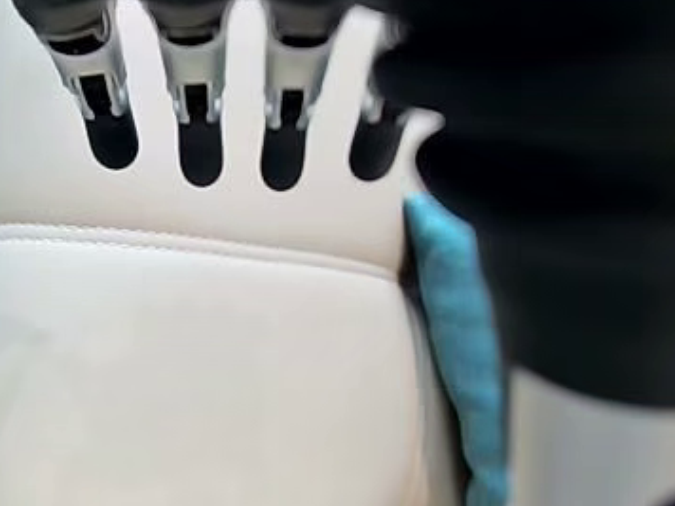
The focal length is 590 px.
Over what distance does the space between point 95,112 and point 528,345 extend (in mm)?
136

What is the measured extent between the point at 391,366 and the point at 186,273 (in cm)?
15.8

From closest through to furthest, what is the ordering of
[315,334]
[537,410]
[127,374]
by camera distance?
[537,410]
[127,374]
[315,334]

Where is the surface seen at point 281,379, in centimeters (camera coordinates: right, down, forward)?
(-3.3, 7.3, 33.7)

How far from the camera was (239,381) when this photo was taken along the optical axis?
321mm

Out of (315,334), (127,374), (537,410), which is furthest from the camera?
(315,334)

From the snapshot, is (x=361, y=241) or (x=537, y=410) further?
(x=361, y=241)

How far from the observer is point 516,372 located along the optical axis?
69 mm

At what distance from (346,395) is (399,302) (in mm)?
73

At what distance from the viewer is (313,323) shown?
13.82 inches

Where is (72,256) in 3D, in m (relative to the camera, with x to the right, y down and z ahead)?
(-0.134, 0.002, 0.292)

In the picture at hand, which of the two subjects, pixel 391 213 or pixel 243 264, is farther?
pixel 391 213

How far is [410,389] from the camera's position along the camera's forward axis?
408 mm

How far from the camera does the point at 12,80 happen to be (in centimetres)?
30.6

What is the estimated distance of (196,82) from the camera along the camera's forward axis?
0.516 feet

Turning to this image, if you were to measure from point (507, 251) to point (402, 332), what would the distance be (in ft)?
1.130

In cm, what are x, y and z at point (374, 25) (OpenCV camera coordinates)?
(2.2, -14.1, 37.6)

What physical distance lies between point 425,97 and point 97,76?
10.9 cm

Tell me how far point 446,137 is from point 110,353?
10.47 inches

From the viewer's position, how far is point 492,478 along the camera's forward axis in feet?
1.398

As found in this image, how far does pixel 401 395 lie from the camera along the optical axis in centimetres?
40.0

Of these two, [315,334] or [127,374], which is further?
[315,334]

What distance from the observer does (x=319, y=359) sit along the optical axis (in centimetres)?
35.4
